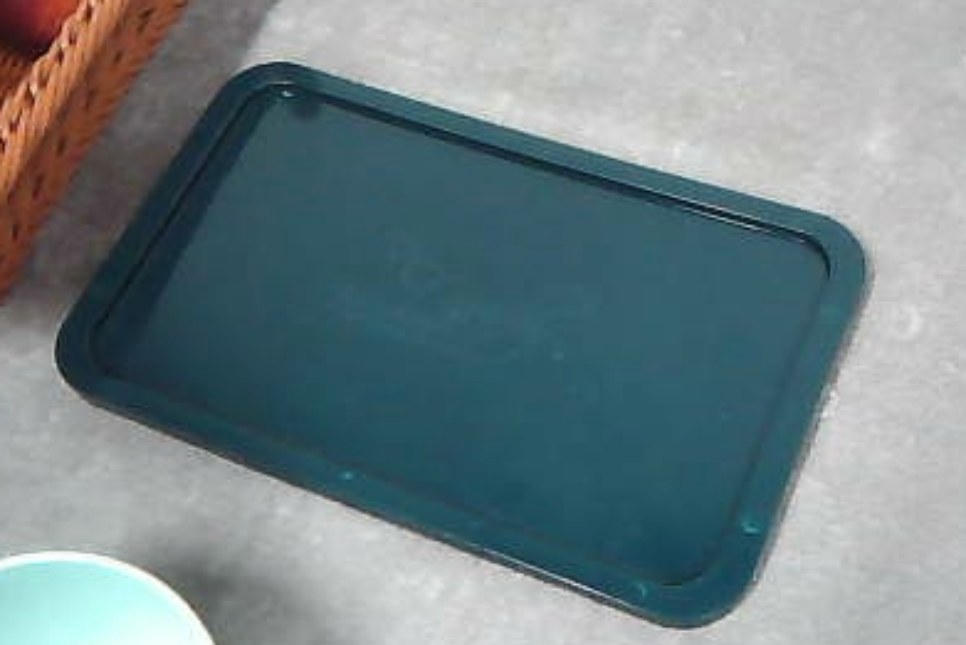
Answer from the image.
Turning the camera which way, right or left, would succeed in moving the teal bowl at <25, 636> toward the centre of the frame? Answer: left
Starting at the middle of the photo, does the path to the teal bowl at <25, 636> head towards or away from the right border? Answer: away from
